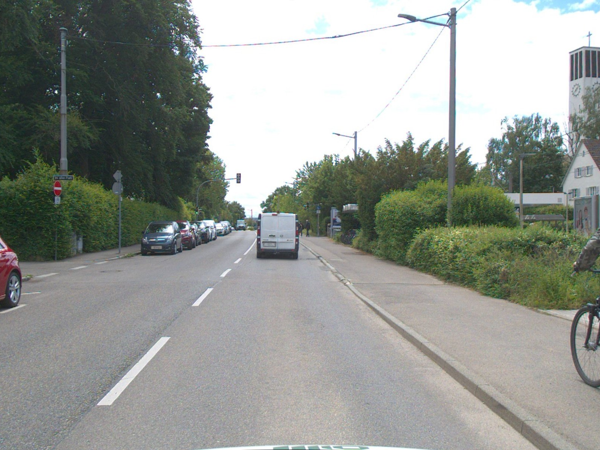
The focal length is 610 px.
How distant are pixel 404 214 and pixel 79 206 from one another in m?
13.6

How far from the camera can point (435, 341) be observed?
25.2 ft

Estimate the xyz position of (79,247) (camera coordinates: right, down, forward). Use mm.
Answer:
(-9867, 962, 26947)

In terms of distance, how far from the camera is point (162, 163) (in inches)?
1944

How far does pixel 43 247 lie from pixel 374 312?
57.4 ft

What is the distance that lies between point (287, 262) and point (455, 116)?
8481 millimetres

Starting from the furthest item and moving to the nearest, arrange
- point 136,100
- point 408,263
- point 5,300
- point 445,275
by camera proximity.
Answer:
point 136,100, point 408,263, point 445,275, point 5,300

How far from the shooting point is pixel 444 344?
7.51 meters

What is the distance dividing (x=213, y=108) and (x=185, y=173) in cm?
664

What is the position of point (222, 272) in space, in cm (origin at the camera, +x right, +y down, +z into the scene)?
(-238, 139, 1865)

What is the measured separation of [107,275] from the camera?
60.0ft

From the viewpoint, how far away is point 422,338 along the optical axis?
7837 millimetres

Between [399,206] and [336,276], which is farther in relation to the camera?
[399,206]

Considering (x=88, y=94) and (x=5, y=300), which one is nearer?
(x=5, y=300)

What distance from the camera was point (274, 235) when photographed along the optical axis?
84.0 feet

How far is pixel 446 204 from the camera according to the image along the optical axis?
77.8 ft

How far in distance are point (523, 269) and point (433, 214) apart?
433 inches

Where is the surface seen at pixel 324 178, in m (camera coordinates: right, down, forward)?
(2.79, -5.06, 68.96)

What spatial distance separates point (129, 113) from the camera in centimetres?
4393

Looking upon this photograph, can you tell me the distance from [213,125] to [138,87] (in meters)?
14.4

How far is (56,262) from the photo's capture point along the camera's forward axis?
2392 cm

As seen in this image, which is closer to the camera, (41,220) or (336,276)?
(336,276)

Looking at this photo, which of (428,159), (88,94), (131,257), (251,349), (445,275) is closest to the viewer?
(251,349)
